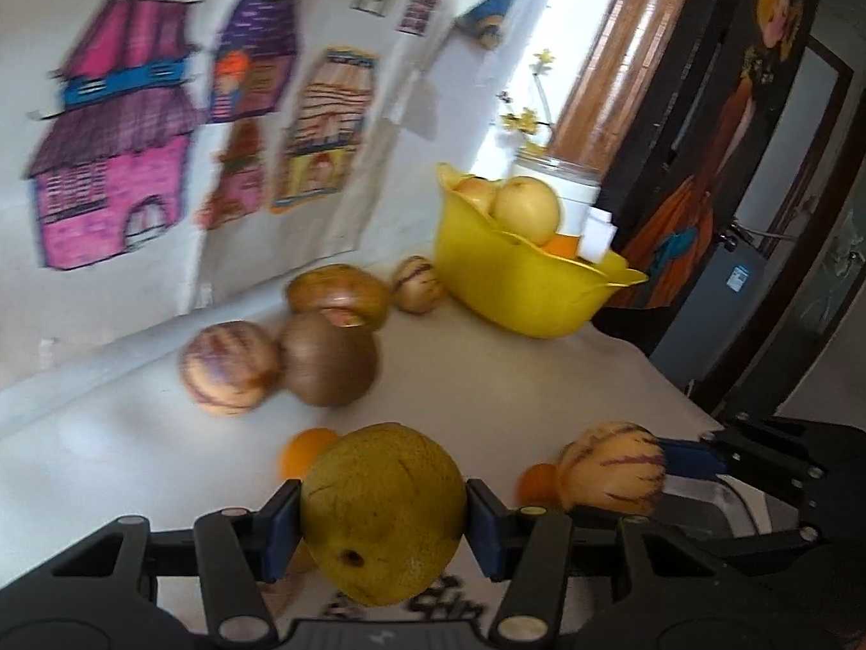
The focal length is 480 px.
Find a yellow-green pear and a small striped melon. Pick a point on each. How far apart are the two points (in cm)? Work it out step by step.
Yellow-green pear: pixel (385, 512), depth ≈ 12.0 cm
Small striped melon: pixel (416, 276), depth ≈ 37.4 cm
Gap in the image plane ≈ 11.8 cm
Depth gap = 37.4 − 12.0 = 25.4 cm
Total distance = √(gap in the image plane² + depth gap²) = √(11.8² + 25.4²) = 28.0 cm
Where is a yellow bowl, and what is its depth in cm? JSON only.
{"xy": [514, 284], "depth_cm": 37.8}
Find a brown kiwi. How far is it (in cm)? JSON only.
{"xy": [328, 361], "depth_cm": 24.8}
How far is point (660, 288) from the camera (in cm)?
104.0
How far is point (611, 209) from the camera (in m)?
0.68
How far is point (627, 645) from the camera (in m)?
0.05
